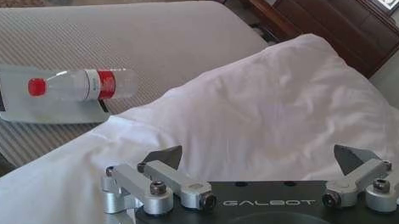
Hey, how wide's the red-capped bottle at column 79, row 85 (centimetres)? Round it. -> About 6 centimetres across.
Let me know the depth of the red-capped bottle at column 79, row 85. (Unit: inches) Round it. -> Depth: 25 inches.
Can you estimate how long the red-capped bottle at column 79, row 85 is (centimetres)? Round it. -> I make the red-capped bottle at column 79, row 85 about 21 centimetres.
